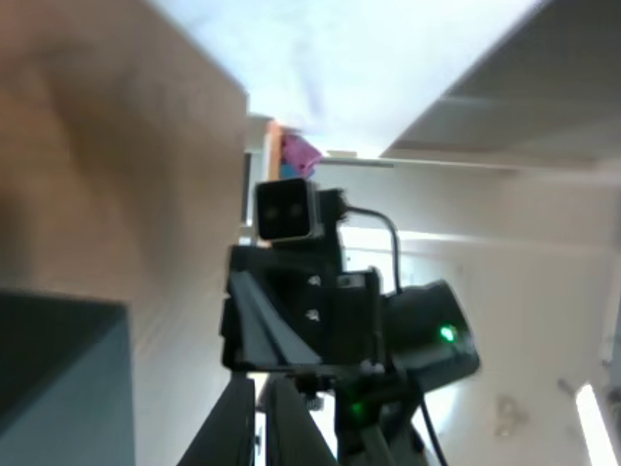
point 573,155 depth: 2.69 m.
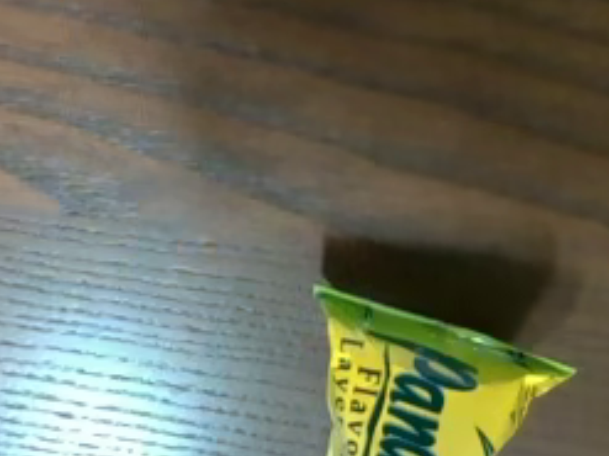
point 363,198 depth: 0.19 m.
